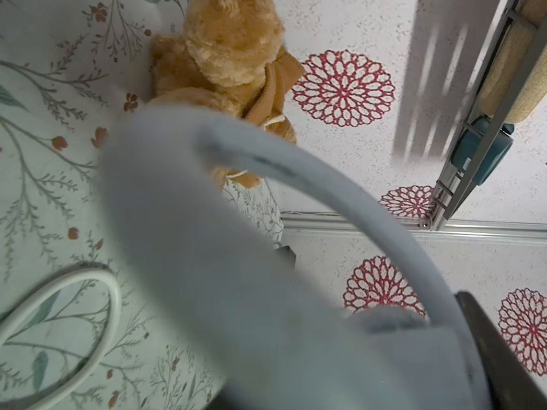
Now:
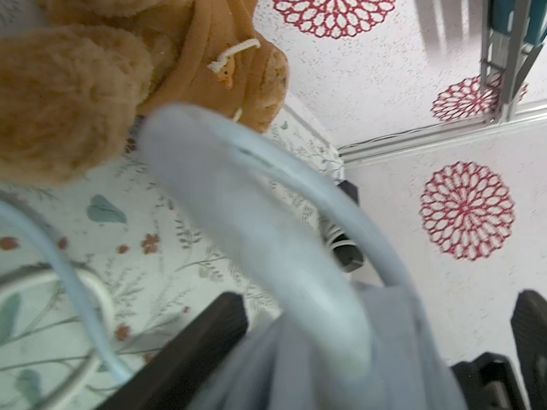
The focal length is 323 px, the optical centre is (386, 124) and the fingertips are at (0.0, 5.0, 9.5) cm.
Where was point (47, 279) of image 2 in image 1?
[87, 276]
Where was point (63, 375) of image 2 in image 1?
[60, 368]
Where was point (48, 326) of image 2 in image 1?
[66, 316]
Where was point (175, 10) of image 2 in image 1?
[252, 88]
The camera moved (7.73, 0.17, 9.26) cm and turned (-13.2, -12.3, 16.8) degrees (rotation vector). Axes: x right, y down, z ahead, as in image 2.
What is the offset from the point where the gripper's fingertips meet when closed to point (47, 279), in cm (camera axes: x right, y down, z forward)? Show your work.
Same point in image 1: (87, 276)
Lens distortion: small
Corrected for the turn = (87, 276) rotated by (13.2, 12.3, -16.8) degrees = (247, 232)
Disparity in x = 247 − 47 = 200 px
Pixels from centre = 247 − 386 = -139 px
Depth = (focal length × move right − pixels from centre × move ahead) ÷ disparity = (323 × 7.73 − (-139) × 9.26) ÷ 200 = (2496.79 − (-1287.14)) ÷ 200 = 3783.93 ÷ 200 = 18.9 cm
Right of the camera ≈ -20.0 cm
Down from the camera ≈ 8.6 cm
From the fingertips = (right, down, depth) − fingertips = (-20.0, 8.6, 18.9) − (0.0, 5.0, 9.5) = (-20.0, 3.6, 9.4) cm
If I closed now, would that point be between the fingertips? no
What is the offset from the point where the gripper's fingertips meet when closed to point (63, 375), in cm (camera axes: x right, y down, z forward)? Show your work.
Same point in image 1: (60, 368)
Lens distortion: small
Corrected for the turn = (60, 368) rotated by (13.2, 12.3, -16.8) degrees = (257, 296)
Disparity in x = 257 − 63 = 194 px
Pixels from centre = 257 − 386 = -129 px
Depth = (focal length × move right − pixels from centre × move ahead) ÷ disparity = (323 × 7.73 − (-129) × 9.26) ÷ 194 = (2496.79 − (-1194.54)) ÷ 194 = 3691.33 ÷ 194 = 19.0 cm
Right of the camera ≈ -19.1 cm
Down from the camera ≈ 14.0 cm
From the fingertips = (right, down, depth) − fingertips = (-19.1, 14.0, 19.0) − (0.0, 5.0, 9.5) = (-19.1, 9.0, 9.5) cm
If I closed now, would that point be between the fingertips? no
